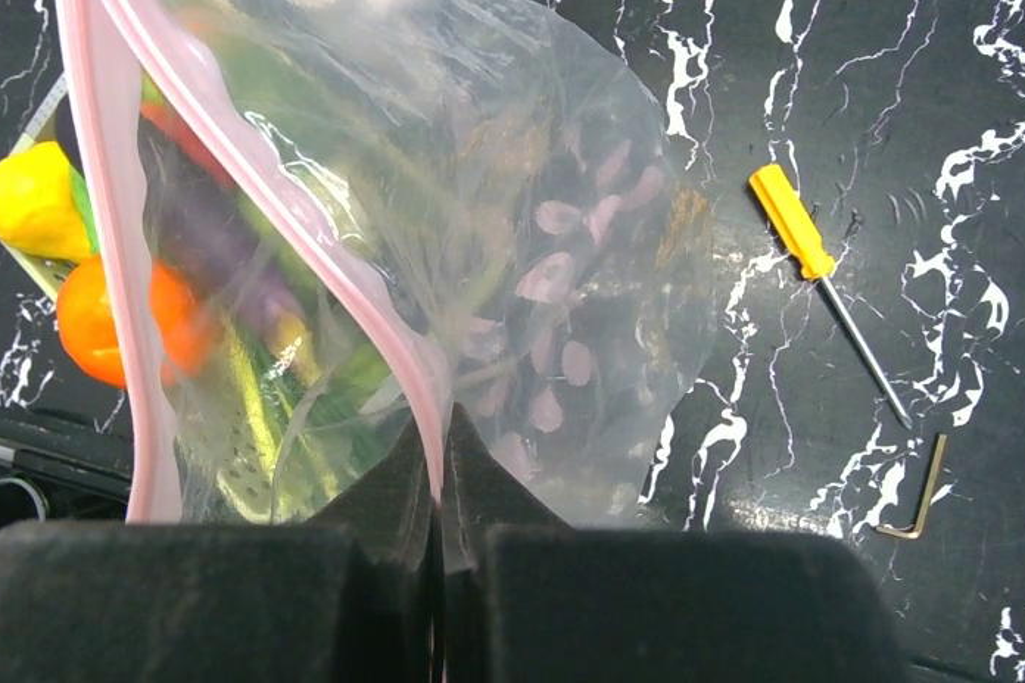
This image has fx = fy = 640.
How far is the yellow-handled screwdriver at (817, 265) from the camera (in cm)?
35.2
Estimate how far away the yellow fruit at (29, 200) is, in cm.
37.1
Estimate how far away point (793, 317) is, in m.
0.36
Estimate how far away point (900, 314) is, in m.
0.35
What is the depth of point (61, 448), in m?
0.50
